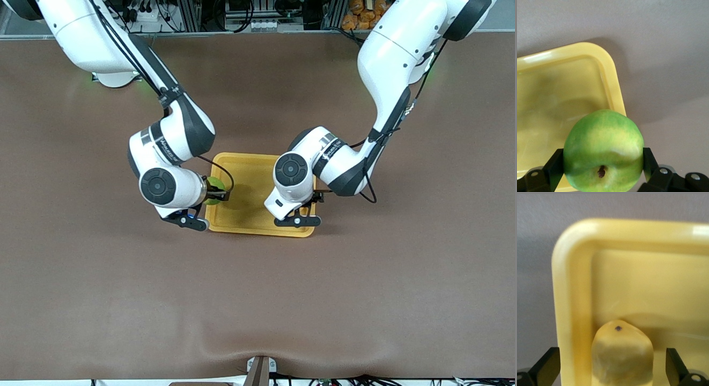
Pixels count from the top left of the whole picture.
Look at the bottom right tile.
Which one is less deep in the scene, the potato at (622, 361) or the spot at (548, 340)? the potato at (622, 361)
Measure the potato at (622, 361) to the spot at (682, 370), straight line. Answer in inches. around 1.9 in
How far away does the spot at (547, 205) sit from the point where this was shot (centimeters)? around 16.4 cm
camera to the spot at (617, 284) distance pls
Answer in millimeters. around 173 mm
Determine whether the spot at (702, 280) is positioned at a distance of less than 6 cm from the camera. no
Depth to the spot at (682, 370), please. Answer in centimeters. around 11.3 cm
